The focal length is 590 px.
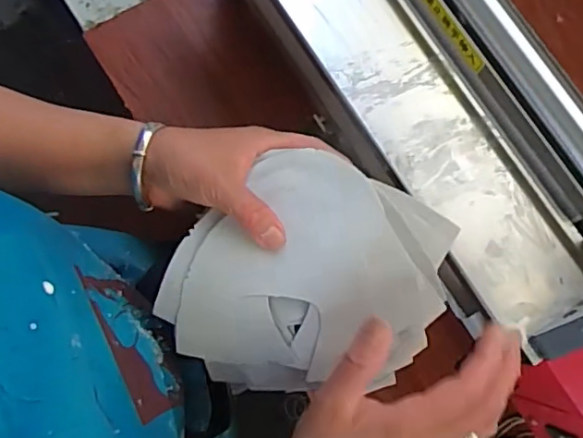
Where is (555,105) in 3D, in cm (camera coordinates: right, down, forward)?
(21.1, -9.0, 46.8)

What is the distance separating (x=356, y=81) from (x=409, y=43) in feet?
0.191

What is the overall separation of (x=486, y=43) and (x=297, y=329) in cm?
27.9

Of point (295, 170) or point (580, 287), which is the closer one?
point (295, 170)

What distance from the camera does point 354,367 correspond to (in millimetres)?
329

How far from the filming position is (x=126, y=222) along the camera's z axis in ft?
2.422

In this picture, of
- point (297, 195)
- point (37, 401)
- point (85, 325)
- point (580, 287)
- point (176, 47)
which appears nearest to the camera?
point (37, 401)

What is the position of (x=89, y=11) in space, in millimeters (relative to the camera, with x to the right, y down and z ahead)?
(-251, -258, 722)

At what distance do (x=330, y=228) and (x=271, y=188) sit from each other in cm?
4.8

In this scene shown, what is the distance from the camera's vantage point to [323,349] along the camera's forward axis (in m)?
0.403

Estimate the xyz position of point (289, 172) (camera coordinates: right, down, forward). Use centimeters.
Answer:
(-0.1, -3.1, 39.0)

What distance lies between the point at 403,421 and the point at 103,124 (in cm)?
26.8

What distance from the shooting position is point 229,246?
0.387 meters

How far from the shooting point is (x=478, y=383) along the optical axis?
323mm

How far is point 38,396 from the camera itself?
265mm

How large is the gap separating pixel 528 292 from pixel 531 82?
169mm

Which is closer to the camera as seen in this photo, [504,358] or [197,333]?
[504,358]

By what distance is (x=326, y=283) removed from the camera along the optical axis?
14.98 inches

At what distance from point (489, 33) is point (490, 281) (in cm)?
20.4

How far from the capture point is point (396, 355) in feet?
1.340

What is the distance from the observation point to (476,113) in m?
0.493

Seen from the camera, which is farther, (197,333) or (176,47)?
(176,47)

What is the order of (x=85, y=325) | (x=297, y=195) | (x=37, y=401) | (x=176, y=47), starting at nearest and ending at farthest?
(x=37, y=401) < (x=85, y=325) < (x=297, y=195) < (x=176, y=47)
